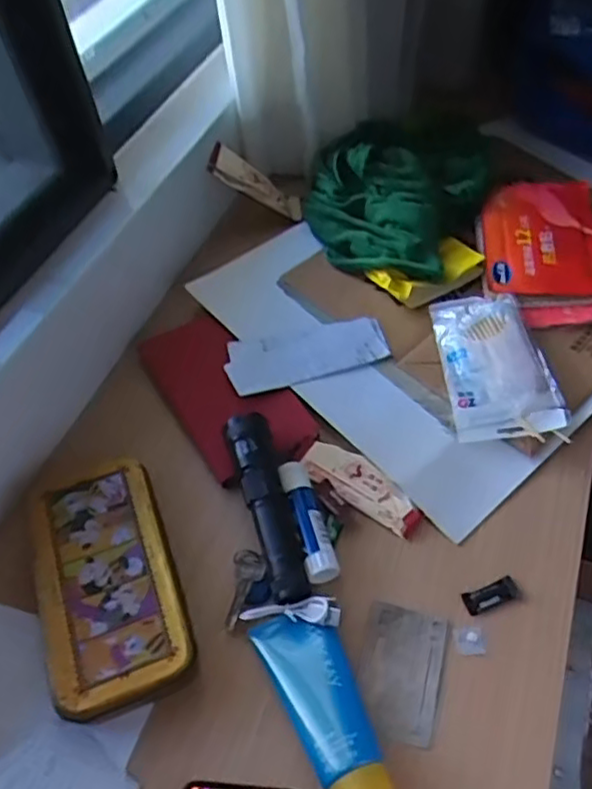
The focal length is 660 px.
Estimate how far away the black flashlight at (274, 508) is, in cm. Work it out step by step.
Opposite edges: (242, 414), (296, 603)
Physical size: about 15.3 cm
Size in pixels = sqrt((296 - 242)^2 + (603 - 414)^2) = 197 px
Depth = focal length * physical size / size in pixels = 660 * 15.3 / 197 = 51.3 cm
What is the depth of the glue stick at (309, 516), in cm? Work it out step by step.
Opposite edges: (292, 462), (327, 583)
Physical size: about 9.9 cm
Size in pixels = sqrt((327 - 292)^2 + (583 - 462)^2) = 126 px
Depth = focal length * physical size / size in pixels = 660 * 9.9 / 126 = 51.9 cm
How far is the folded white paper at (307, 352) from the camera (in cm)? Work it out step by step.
Opposite edges: (225, 372), (386, 339)
Physical size: about 15.3 cm
Size in pixels = sqrt((386 - 225)^2 + (372 - 339)^2) = 164 px
Depth = focal length * physical size / size in pixels = 660 * 15.3 / 164 = 61.6 cm
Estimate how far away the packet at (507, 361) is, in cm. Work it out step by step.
Opposite edges: (480, 297), (513, 438)
Physical size: about 13.6 cm
Size in pixels = sqrt((513 - 480)^2 + (438 - 297)^2) = 145 px
Depth = focal length * physical size / size in pixels = 660 * 13.6 / 145 = 61.9 cm
